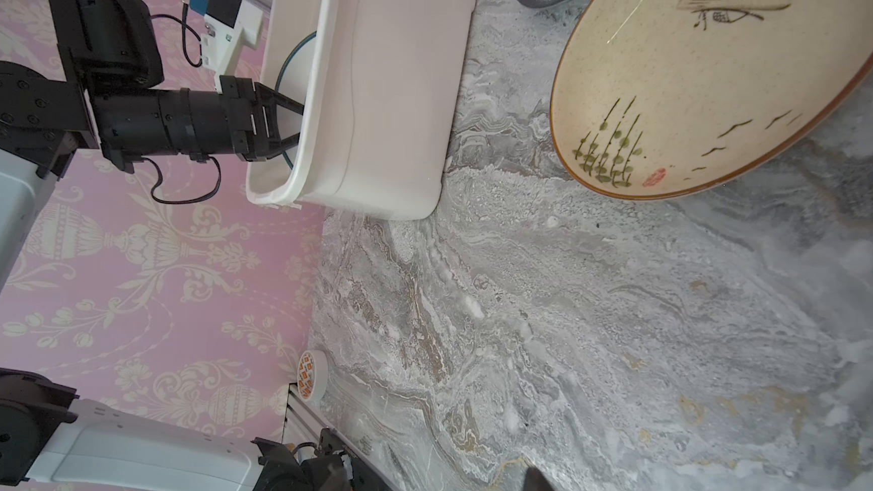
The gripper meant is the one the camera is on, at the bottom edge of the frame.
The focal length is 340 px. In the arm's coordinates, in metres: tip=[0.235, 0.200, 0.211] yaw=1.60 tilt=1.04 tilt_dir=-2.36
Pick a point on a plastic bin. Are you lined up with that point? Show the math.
Plastic bin: pixel (382, 80)
Spot straight below the gripper: (666, 425)
Offset right in the picture ≈ -0.175 m
Offset up in the picture ≈ 0.300 m
Picture right, in the arm's axes = (cos(yaw), sin(yaw)) = (cos(1.60), sin(1.60)) = (-0.029, 1.000)
Picture up, in the arm's axes = (-sin(yaw), cos(yaw)) = (-1.000, -0.029)
Move = offset right × picture right + offset up × picture up = -0.175 × (-0.029, 1.000) + 0.300 × (-1.000, -0.029) = (-0.295, -0.184) m
New position = tip + move = (0.235, 0.200) + (-0.295, -0.184) = (-0.060, 0.016) m
Distance to move = √((-0.295)² + (-0.184)²) = 0.348 m
Lined up (within 0.02 m)? 0.348 ≥ 0.02, so no
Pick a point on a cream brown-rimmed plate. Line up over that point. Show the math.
Cream brown-rimmed plate: pixel (690, 86)
Spot straight below the gripper: (666, 425)
Offset right in the picture ≈ 0.043 m
Offset up in the picture ≈ 0.210 m
Picture right, in the arm's axes = (cos(yaw), sin(yaw)) = (cos(1.60), sin(1.60)) = (-0.029, 1.000)
Picture up, in the arm's axes = (-sin(yaw), cos(yaw)) = (-1.000, -0.029)
Move = offset right × picture right + offset up × picture up = 0.043 × (-0.029, 1.000) + 0.210 × (-1.000, -0.029) = (-0.211, 0.037) m
New position = tip + move = (0.235, 0.200) + (-0.211, 0.037) = (0.024, 0.237) m
Distance to move = √((-0.211)² + 0.037²) = 0.214 m
Lined up already (within 0.02 m)? 0.214 ≥ 0.02, so no
